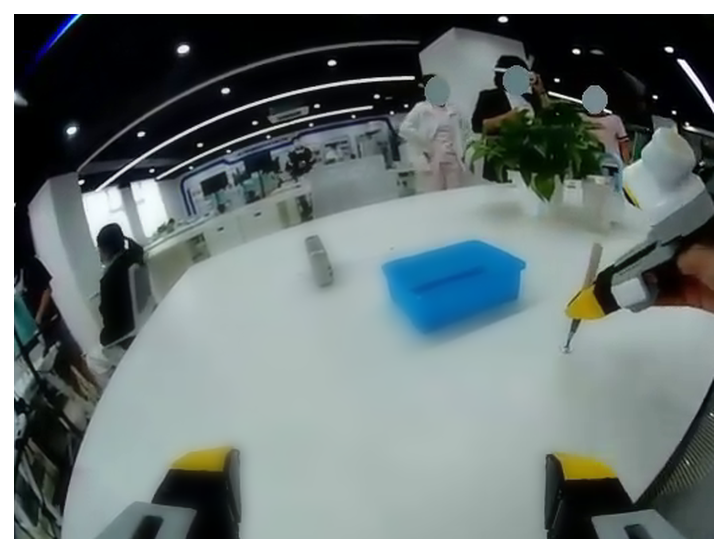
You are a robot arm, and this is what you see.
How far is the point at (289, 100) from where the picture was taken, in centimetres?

441.7 cm

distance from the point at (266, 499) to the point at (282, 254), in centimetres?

66.5 cm

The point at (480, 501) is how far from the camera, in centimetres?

13.8 cm

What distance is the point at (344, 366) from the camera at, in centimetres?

30.8 cm

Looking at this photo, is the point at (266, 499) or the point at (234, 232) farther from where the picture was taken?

the point at (234, 232)

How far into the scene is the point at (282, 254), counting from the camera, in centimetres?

77.4 cm

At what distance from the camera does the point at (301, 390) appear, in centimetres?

28.7 cm

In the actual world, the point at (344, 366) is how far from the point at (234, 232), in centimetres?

253.0 cm

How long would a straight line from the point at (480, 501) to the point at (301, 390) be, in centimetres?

21.2 cm

